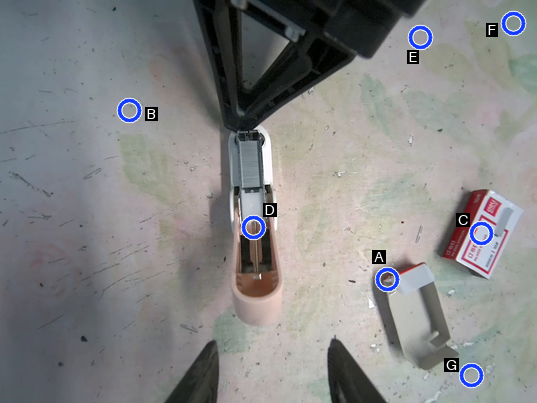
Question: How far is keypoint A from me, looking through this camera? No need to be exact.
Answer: It's 0.16 m away.

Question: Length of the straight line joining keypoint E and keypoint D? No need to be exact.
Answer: It comes to 0.17 m.

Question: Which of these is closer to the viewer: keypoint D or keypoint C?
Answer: Closer: keypoint D

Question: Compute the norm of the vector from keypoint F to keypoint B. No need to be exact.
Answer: The distance is about 0.27 m.

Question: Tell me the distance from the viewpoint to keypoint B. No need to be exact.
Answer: That's 0.15 m.

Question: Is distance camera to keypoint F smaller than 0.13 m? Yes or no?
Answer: no

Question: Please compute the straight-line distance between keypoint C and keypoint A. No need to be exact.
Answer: My estimate is 0.07 m.

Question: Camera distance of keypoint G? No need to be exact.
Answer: That's 0.17 m.

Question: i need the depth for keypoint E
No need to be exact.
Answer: Maybe 0.17 m.

